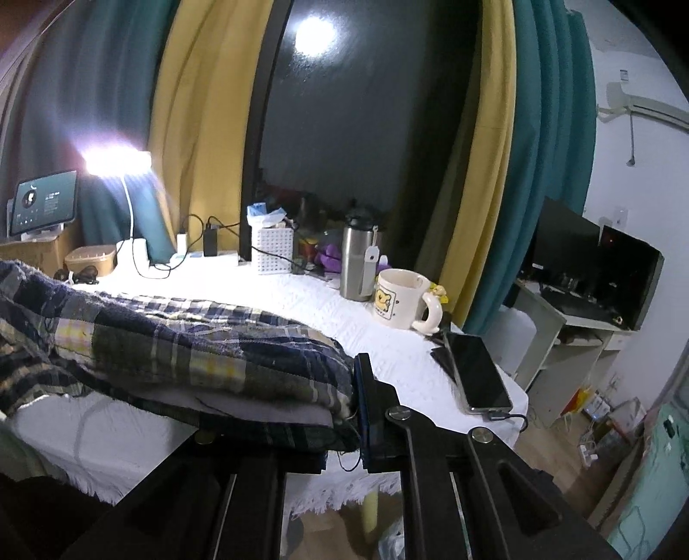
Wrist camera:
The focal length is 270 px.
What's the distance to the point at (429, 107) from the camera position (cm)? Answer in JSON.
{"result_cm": 65.9}
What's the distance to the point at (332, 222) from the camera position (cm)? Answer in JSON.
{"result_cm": 76.1}
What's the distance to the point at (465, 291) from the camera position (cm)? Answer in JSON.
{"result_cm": 75.8}
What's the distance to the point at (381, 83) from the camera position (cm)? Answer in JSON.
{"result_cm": 59.8}
